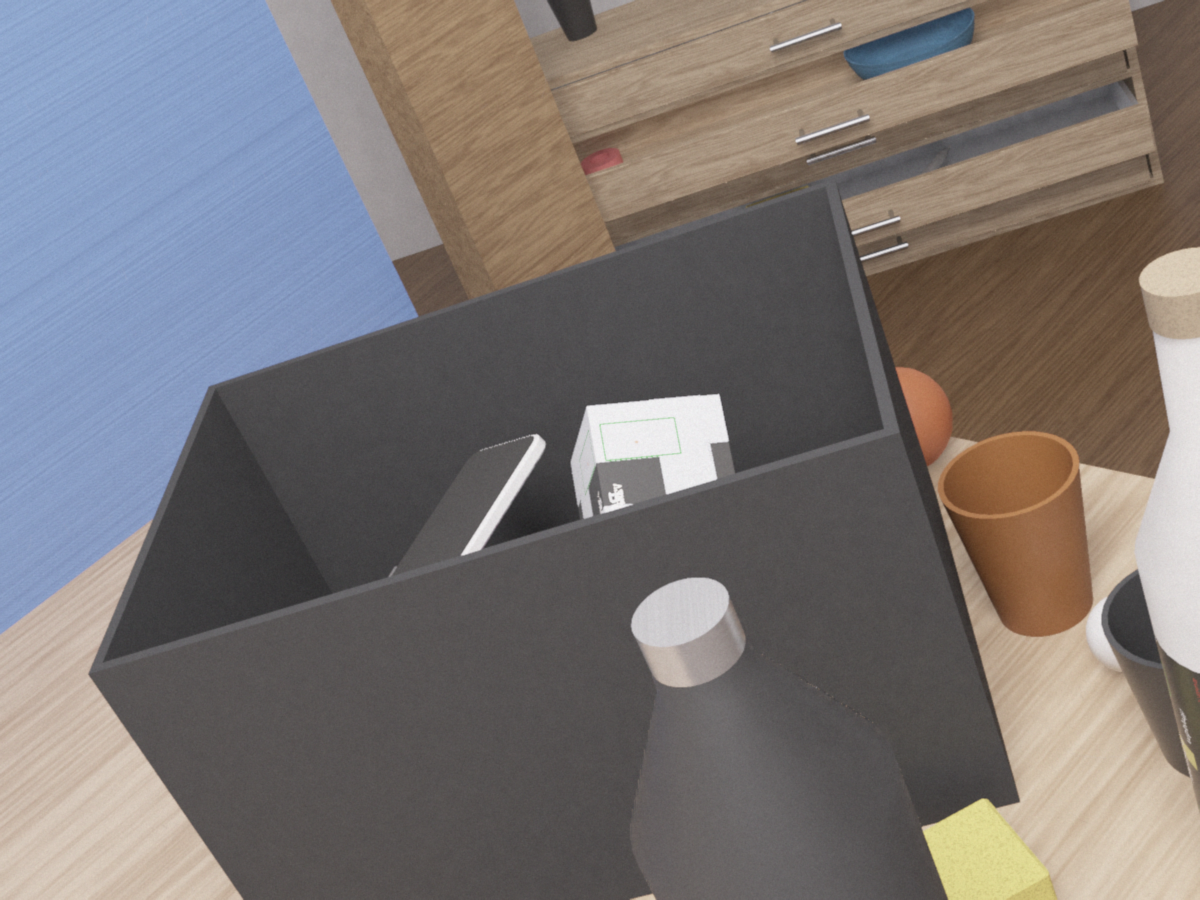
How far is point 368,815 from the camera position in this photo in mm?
812

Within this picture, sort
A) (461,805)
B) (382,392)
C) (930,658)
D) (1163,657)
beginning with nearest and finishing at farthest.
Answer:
(1163,657)
(930,658)
(461,805)
(382,392)

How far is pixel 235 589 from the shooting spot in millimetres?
927

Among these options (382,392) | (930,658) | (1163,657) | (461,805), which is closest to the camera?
(1163,657)

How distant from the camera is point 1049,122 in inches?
103.49

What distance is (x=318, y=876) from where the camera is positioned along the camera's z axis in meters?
0.835

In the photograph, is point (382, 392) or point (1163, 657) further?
point (382, 392)

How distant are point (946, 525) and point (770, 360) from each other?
14.6 cm

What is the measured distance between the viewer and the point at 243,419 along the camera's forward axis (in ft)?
3.254

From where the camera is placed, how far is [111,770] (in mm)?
1099

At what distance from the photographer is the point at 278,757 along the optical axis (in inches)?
31.22

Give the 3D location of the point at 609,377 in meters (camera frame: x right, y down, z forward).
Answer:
(0.005, -0.042, 0.973)

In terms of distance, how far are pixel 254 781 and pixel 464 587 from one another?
15.7cm

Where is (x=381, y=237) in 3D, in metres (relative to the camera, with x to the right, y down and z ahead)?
(-0.442, -0.429, 3.408)

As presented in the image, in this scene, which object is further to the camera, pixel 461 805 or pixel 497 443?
pixel 497 443

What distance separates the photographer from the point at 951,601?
0.738 metres

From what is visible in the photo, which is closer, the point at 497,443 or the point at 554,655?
the point at 554,655

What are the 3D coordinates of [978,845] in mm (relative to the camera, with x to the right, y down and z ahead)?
(168, 175, 748)

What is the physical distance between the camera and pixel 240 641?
756 mm

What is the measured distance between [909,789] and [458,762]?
0.213 m

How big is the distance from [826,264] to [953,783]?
0.973 ft

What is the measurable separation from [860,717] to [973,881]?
241 mm

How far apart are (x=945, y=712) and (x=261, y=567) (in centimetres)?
40.7
